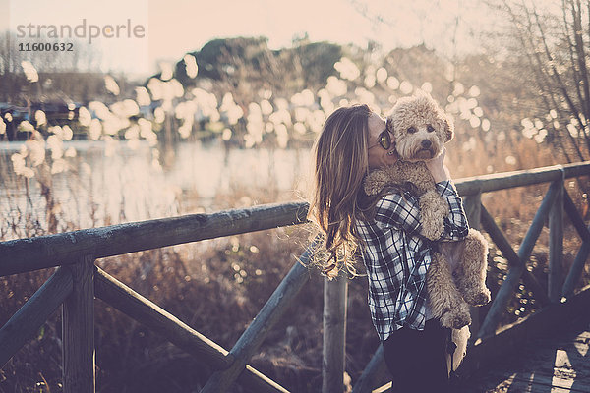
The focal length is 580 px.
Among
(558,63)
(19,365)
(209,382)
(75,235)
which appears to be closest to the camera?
(75,235)

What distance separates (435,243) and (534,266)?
11.8 ft

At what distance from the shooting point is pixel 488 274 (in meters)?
4.77

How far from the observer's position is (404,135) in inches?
77.4

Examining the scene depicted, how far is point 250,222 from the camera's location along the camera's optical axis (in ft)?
7.25

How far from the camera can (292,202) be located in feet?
7.86

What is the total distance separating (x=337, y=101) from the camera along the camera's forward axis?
7469mm

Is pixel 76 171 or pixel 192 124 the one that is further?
pixel 192 124

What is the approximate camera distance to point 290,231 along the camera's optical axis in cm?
518

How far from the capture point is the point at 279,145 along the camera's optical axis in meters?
6.58

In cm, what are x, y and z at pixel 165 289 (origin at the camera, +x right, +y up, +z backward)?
(-97, -70, -437)

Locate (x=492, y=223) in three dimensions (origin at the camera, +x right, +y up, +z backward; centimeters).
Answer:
(113, -15, -333)

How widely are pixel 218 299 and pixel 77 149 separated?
211cm

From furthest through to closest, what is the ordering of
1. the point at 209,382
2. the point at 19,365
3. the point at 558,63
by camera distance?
the point at 558,63 > the point at 19,365 > the point at 209,382

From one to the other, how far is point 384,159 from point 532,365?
196 centimetres

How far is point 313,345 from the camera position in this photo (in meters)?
4.41

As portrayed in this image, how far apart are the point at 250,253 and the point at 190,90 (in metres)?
2.63

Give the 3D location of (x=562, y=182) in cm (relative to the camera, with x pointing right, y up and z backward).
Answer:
(184, 10, -399)

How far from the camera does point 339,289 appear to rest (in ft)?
8.35

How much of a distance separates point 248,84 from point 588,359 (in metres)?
4.96

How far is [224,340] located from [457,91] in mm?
5109

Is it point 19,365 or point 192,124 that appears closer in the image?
point 19,365

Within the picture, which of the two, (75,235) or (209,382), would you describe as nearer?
(75,235)
